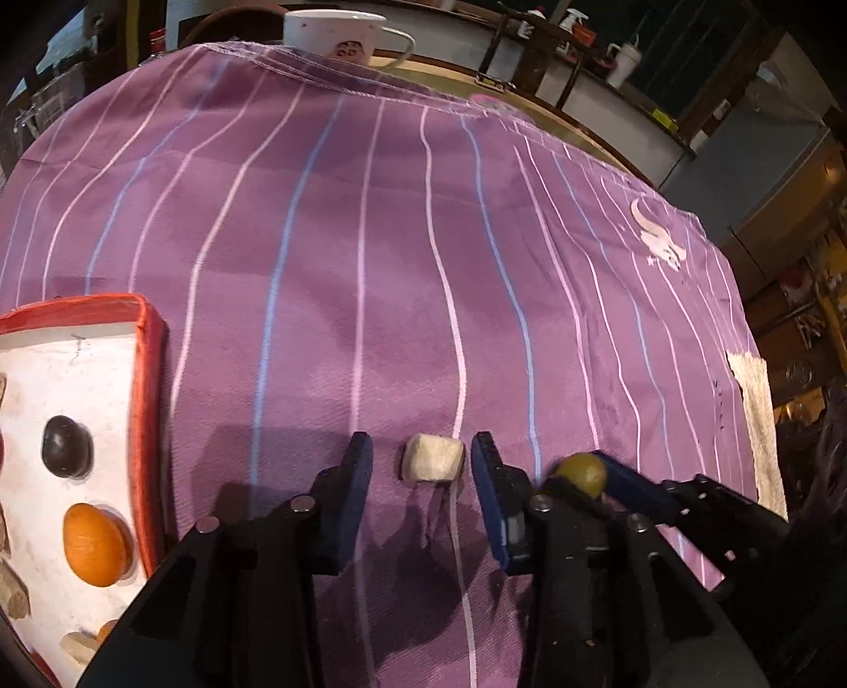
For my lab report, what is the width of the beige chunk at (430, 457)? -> 2 centimetres
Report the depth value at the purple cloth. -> 17 centimetres
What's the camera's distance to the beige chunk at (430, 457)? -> 11 centimetres
